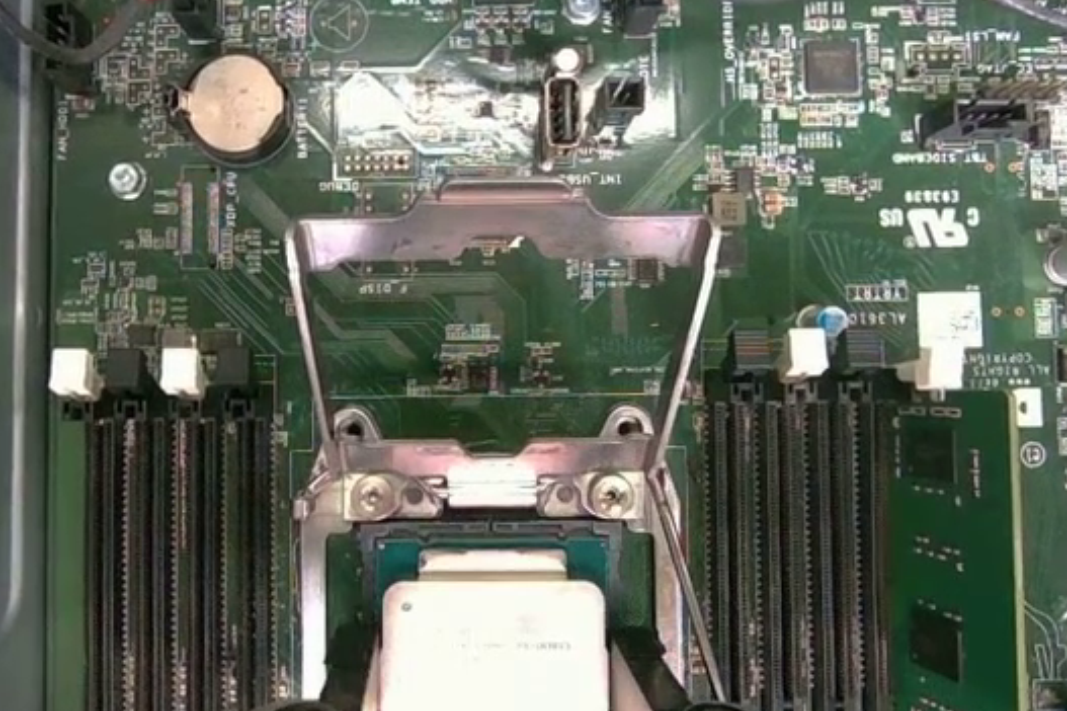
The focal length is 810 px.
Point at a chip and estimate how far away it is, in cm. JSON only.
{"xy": [829, 57], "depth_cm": 16.5}
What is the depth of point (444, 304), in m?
0.163
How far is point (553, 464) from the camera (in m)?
0.158
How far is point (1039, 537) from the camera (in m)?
0.160
